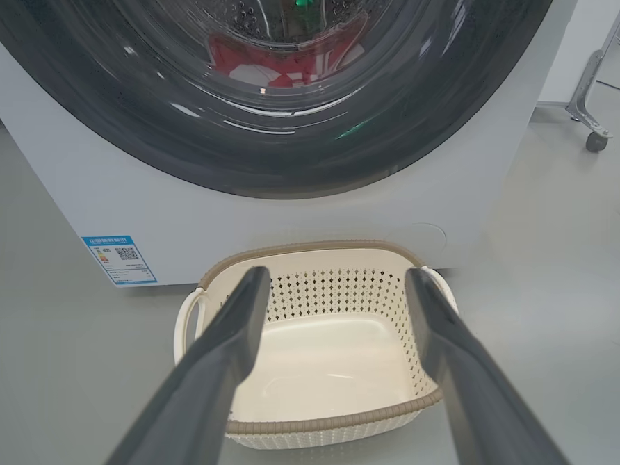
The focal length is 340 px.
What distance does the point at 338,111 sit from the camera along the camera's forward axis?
35.4cm

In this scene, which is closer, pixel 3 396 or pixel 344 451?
pixel 344 451

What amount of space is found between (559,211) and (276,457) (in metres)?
0.752

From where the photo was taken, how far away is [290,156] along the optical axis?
36.2 cm

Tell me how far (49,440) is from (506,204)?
883 mm

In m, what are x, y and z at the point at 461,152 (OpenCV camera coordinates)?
(0.185, -0.098, 0.407)

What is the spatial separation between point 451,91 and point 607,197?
730mm

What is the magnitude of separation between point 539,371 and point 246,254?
44.7 centimetres

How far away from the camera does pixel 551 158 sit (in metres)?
0.886

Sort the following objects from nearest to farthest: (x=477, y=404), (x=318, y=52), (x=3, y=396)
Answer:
1. (x=477, y=404)
2. (x=318, y=52)
3. (x=3, y=396)

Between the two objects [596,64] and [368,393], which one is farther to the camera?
[596,64]

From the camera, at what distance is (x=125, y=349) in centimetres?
50.6

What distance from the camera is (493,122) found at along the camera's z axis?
0.381 m

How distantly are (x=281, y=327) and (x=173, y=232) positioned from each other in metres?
0.205

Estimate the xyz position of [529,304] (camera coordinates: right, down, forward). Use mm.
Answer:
(370, 123, 538)

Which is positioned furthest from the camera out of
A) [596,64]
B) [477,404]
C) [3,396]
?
[596,64]

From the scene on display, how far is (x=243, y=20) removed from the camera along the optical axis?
14.88 inches

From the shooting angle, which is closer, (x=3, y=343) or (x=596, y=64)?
(x=3, y=343)

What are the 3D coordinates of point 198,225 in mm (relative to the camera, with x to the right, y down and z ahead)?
(-148, -8, 472)

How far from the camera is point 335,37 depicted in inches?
14.81

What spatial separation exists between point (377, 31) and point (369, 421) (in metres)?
0.380

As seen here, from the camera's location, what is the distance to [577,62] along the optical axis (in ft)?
2.908

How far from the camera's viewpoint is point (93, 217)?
0.458 metres
